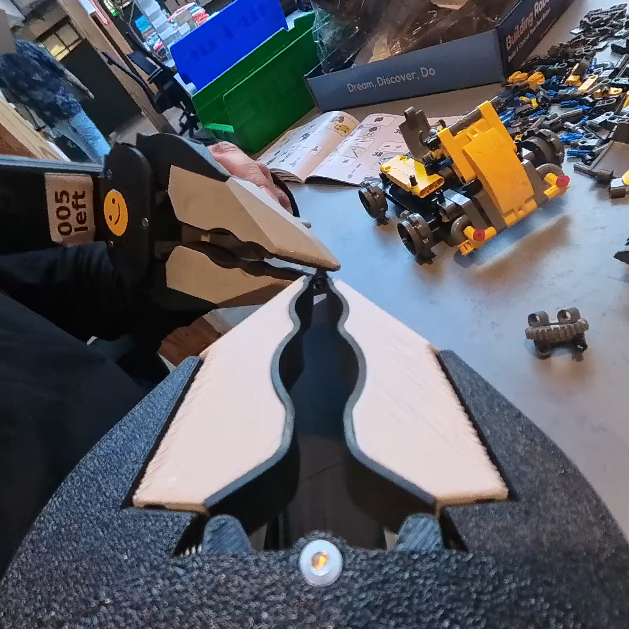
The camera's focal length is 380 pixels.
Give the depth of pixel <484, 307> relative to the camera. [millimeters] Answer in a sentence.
The camera is 248 millimeters from pixel <484, 307>.
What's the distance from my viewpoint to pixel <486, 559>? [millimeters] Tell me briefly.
Estimated at 51 millimeters.
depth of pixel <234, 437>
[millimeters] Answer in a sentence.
Pixel <234, 437> sits about 74 millimeters away.
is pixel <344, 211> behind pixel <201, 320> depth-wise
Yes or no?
No
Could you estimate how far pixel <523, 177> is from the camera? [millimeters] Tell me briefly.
245 millimeters.
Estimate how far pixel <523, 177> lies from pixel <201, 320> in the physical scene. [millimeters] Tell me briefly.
approx 1063 millimeters
